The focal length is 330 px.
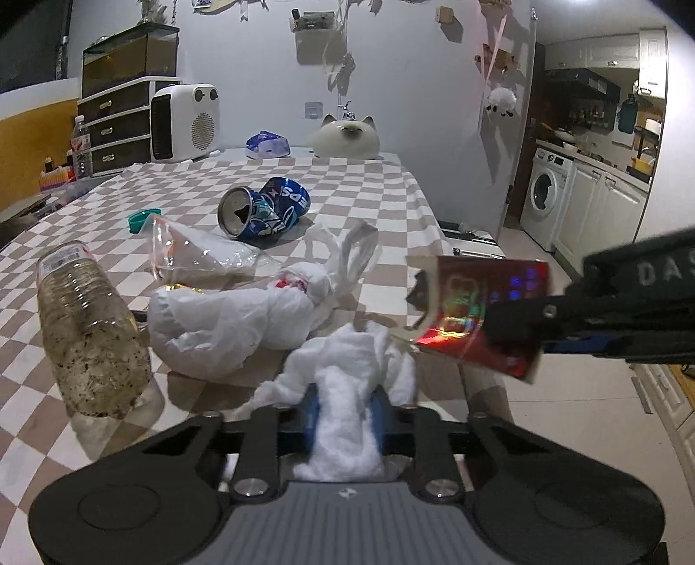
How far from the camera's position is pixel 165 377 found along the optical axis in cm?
17.8

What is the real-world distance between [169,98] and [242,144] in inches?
14.81

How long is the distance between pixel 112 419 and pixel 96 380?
29mm

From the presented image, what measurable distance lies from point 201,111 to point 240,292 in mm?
836

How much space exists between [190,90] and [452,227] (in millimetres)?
892

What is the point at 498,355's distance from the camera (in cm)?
12.6

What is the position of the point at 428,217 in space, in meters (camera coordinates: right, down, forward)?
(0.106, -0.130, 0.397)

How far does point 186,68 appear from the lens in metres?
0.764

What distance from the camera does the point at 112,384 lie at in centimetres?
14.1

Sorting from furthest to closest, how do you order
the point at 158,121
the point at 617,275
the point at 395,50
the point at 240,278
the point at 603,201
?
the point at 603,201, the point at 395,50, the point at 158,121, the point at 240,278, the point at 617,275

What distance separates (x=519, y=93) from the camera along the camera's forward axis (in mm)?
744

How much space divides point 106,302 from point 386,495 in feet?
0.568

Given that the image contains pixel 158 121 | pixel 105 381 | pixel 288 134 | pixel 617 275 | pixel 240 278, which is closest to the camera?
pixel 617 275

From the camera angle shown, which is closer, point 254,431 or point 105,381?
point 254,431

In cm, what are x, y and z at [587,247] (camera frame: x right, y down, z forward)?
(169.5, -49.1, 178.8)

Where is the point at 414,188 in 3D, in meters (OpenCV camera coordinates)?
(0.116, -0.220, 0.516)

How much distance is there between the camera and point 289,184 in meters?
0.349

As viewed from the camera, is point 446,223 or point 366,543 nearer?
point 366,543

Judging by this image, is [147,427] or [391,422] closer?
[391,422]

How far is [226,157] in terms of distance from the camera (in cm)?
79.2

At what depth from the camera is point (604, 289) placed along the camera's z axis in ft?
0.254

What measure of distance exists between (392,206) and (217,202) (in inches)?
10.48

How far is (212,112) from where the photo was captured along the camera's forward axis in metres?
0.742
